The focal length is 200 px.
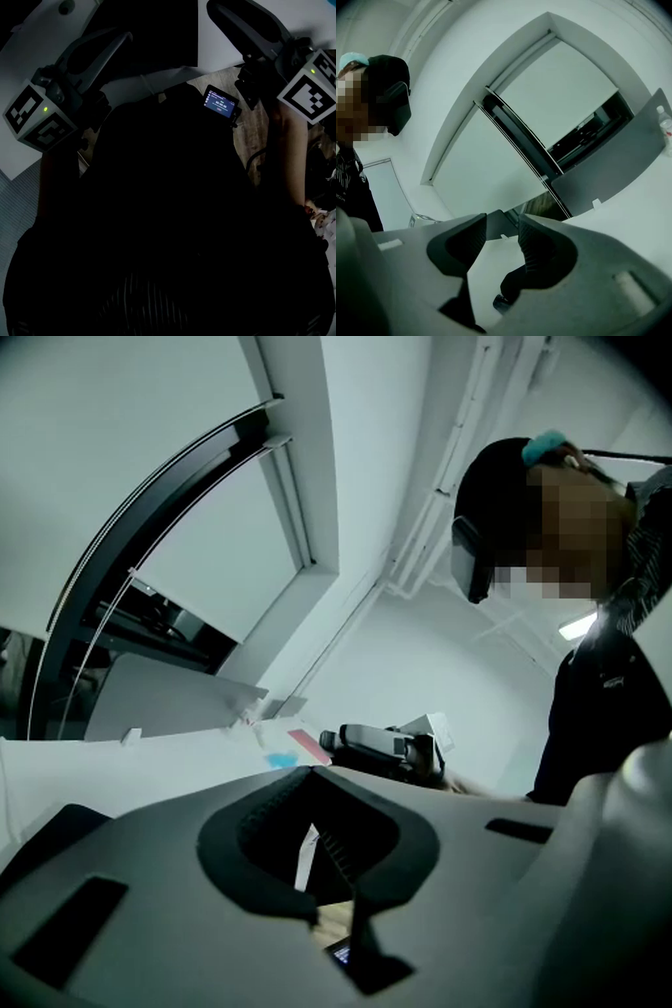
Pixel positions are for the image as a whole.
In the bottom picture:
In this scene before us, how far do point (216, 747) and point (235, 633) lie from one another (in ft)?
2.307

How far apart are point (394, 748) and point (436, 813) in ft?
0.593

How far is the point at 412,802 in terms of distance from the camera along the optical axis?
6.9 cm

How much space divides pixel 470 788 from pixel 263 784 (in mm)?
322

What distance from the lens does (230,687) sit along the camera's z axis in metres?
0.727

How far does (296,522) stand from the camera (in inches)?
38.80

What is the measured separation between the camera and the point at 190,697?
1.808ft

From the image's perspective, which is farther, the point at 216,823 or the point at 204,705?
the point at 204,705

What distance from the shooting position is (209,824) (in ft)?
0.151

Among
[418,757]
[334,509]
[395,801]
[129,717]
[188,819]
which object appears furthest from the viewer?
[334,509]

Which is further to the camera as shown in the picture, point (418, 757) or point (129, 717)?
point (129, 717)

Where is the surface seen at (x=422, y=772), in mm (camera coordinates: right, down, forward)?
(112, 127, 230)

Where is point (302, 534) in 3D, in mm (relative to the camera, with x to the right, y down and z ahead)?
(-192, -871, 1093)

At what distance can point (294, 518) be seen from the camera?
37.61 inches

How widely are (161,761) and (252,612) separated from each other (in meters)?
0.966

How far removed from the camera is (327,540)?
3.676 feet

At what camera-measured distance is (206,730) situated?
2.348ft
